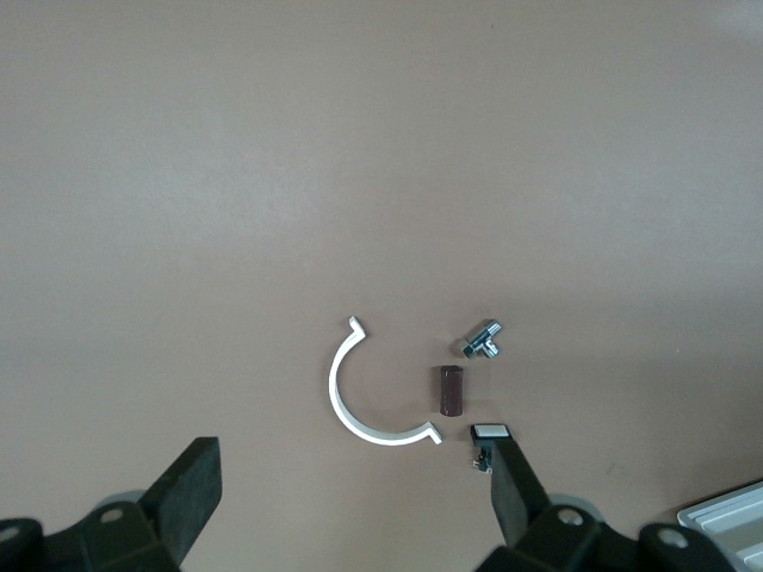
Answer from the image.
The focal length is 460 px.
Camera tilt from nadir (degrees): 6 deg
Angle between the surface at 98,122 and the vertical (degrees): 90 deg
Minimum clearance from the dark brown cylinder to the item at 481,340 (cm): 1.7 cm
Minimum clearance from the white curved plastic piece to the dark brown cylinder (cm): 2.0 cm
